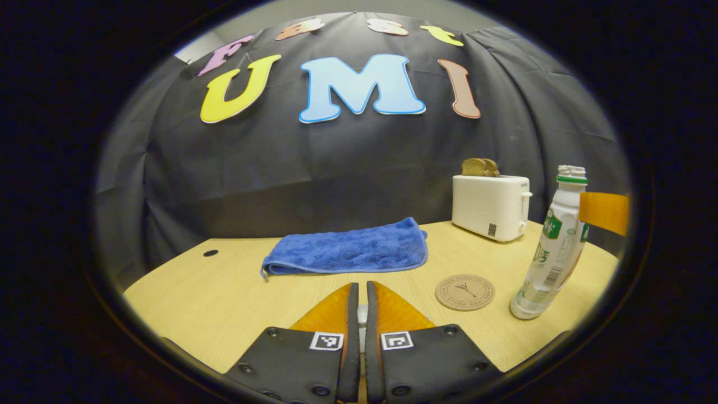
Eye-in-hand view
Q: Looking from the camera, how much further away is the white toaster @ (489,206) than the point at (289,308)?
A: 13.9 cm
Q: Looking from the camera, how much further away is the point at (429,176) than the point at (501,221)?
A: 20.0 cm
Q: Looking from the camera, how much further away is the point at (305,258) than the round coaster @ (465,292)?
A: 13.9 cm
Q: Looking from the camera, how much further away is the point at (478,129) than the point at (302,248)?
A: 12.0 cm
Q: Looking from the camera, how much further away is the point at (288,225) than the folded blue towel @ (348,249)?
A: 17.1 cm
